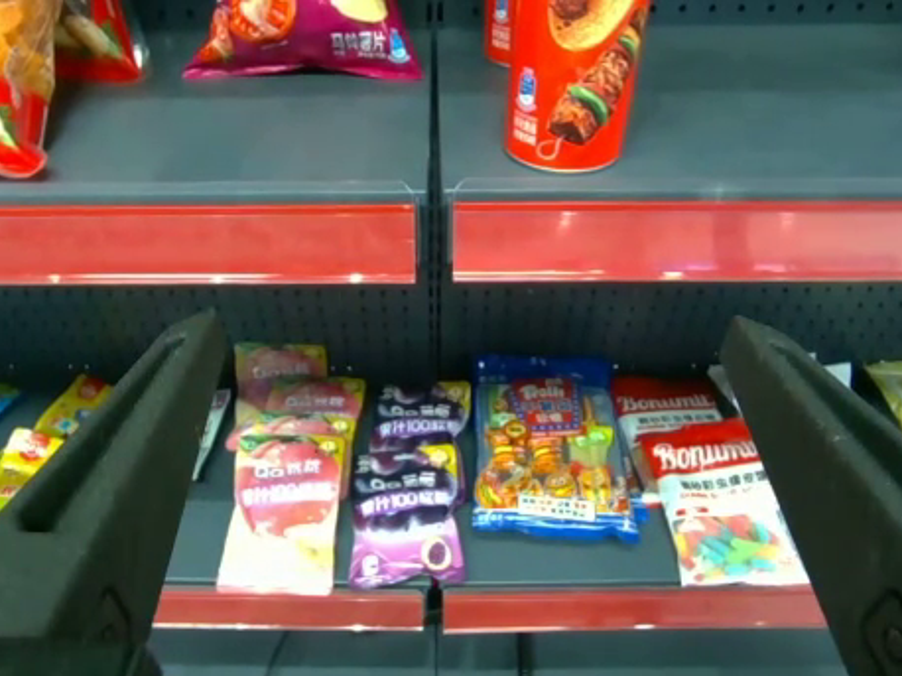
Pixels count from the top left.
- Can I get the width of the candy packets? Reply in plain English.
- I'd estimate 6.1 inches.
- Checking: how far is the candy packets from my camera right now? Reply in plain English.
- The depth is 26.9 inches.
